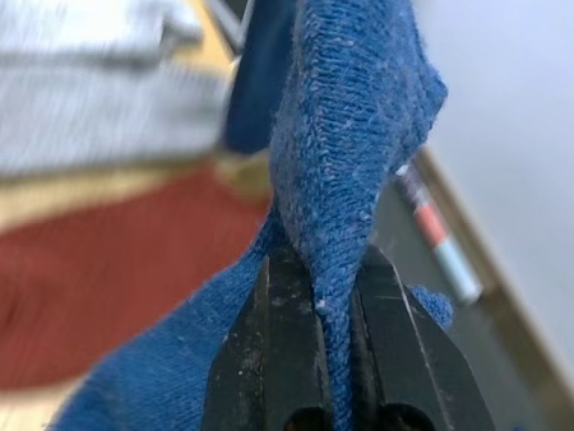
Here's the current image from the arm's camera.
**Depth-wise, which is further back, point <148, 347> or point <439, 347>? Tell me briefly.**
Between point <148, 347> and point <439, 347>, the object deeper in the scene is point <148, 347>.

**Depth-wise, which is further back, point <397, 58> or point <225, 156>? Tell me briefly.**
Between point <397, 58> and point <225, 156>, the object deeper in the scene is point <225, 156>.

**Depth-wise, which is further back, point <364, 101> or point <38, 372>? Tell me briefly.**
Between point <364, 101> and point <38, 372>, the object deeper in the scene is point <38, 372>.

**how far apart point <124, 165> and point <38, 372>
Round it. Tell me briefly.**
The Euclidean distance from point <124, 165> to point <38, 372> measures 12 cm.

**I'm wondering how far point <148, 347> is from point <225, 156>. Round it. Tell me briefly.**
distance from point <225, 156> to point <148, 347> is roughly 21 cm

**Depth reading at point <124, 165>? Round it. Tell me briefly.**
From the viewpoint of this photo, point <124, 165> is 28 cm away.

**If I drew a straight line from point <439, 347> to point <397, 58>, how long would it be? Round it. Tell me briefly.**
The distance from point <439, 347> to point <397, 58> is 5 cm.

